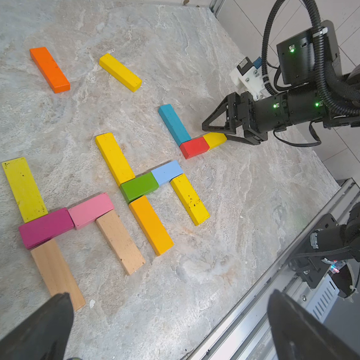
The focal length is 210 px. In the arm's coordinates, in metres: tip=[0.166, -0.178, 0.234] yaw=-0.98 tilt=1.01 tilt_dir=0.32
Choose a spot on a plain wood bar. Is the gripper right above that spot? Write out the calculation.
Plain wood bar: pixel (55, 270)
Spot straight below the gripper: (106, 299)
Gap right in the image ≈ -0.067 m
Gap up in the image ≈ 0.031 m
Image right, in the arm's axes = (cos(yaw), sin(yaw)) = (cos(-0.98), sin(-0.98)) = (0.557, -0.830)
Image up, in the arm's axes = (-sin(yaw), cos(yaw)) = (0.830, 0.557)
Move = gap right × image right + gap up × image up = -0.067 × (0.557, -0.830) + 0.031 × (0.830, 0.557) = (-0.012, 0.073) m
New position = tip + move = (0.166, -0.178) + (-0.012, 0.073) = (0.154, -0.105) m
Length of the move = √((-0.012)² + 0.073²) = 0.074 m
Lined up (within 0.02 m)? 0.074 ≥ 0.02, so no
